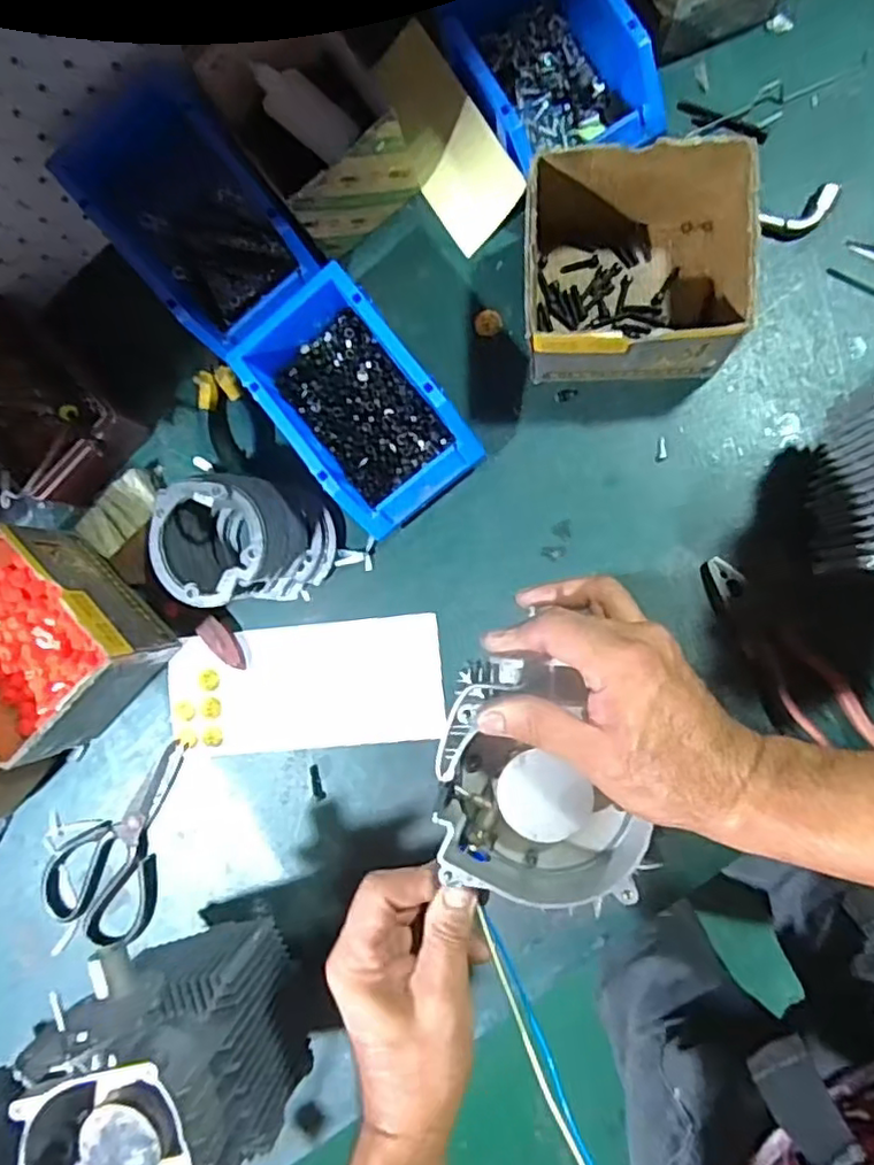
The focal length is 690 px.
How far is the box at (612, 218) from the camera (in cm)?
51.3
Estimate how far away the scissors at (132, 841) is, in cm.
62.3
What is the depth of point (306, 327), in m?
0.519
